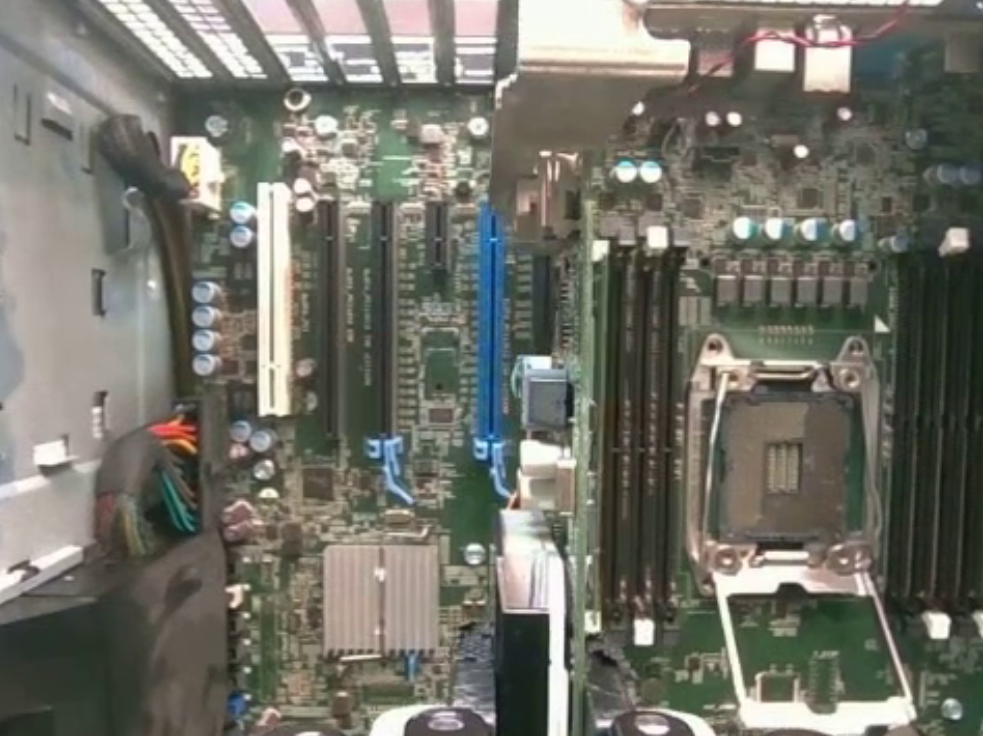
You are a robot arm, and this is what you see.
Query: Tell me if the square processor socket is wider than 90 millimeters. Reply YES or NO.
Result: NO.
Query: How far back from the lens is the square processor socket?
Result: 321 millimeters.
